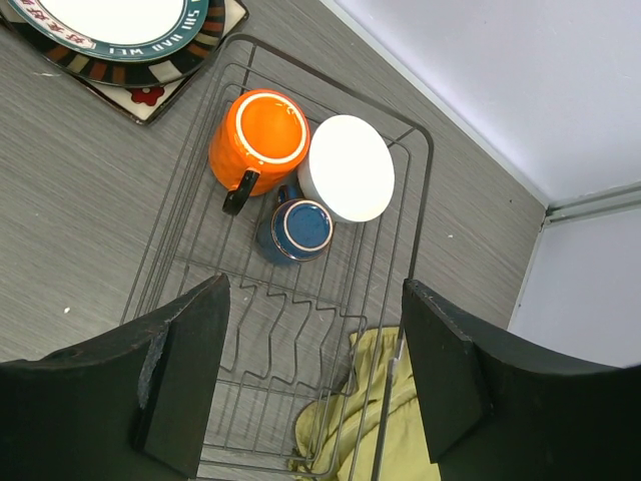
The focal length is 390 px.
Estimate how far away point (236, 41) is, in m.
0.488
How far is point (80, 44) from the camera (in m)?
0.379
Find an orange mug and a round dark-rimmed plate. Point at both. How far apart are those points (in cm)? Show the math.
Orange mug: pixel (258, 144), depth ≈ 36.1 cm
Round dark-rimmed plate: pixel (116, 30), depth ≈ 40.5 cm
Difference across the image ≈ 20.4 cm
Depth difference = 40.5 − 36.1 = 4.4 cm
Total distance = √(difference across the image² + depth difference²) = √(20.4² + 4.4²) = 20.9 cm
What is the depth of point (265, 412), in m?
0.428
